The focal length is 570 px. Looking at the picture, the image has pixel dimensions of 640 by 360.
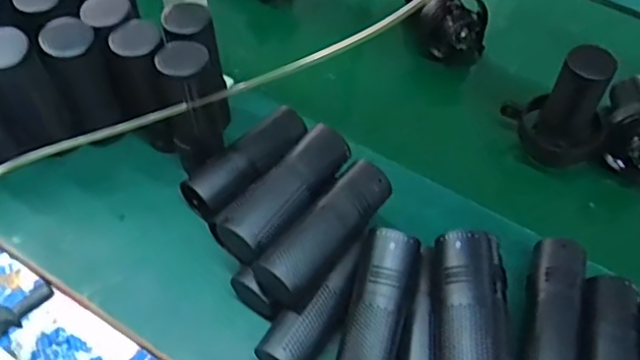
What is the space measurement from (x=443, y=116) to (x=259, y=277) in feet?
1.890

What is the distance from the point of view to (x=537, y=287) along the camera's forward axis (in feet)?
1.941

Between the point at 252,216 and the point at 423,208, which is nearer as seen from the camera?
the point at 252,216

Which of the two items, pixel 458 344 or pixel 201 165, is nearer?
pixel 458 344

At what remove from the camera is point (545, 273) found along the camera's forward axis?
1.946 feet

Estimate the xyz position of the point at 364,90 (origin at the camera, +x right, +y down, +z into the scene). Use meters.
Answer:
(0.098, -0.194, 1.252)

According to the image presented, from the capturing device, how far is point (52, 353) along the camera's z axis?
589 mm

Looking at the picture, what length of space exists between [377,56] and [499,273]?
0.663 metres

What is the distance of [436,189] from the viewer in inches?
28.16

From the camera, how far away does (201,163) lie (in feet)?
2.196

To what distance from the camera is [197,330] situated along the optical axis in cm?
59.0

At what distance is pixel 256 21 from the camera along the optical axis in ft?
3.081

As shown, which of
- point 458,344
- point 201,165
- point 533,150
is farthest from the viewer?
point 533,150

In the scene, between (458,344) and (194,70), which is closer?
(458,344)

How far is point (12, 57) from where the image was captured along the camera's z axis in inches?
22.98

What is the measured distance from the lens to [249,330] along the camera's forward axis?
591 mm

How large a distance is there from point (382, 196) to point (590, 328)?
0.240 metres

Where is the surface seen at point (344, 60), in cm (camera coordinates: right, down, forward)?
(5.3, -26.3, 126.3)

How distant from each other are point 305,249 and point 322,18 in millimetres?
580

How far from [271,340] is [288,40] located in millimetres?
607

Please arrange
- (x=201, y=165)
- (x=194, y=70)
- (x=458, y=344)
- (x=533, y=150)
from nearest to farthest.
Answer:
1. (x=458, y=344)
2. (x=194, y=70)
3. (x=201, y=165)
4. (x=533, y=150)

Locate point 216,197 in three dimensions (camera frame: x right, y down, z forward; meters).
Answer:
(-0.113, 0.019, 0.627)

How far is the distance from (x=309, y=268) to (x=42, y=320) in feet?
0.989
